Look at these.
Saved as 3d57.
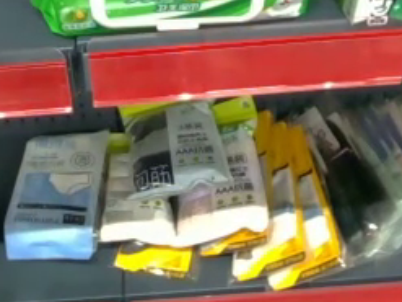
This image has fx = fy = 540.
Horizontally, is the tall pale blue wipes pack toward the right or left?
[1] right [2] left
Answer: [2]
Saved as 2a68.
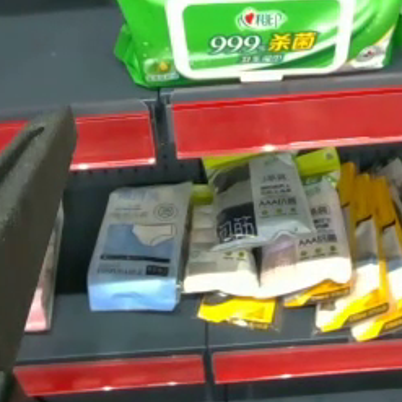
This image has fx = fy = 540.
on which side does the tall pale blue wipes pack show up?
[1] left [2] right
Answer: [1]
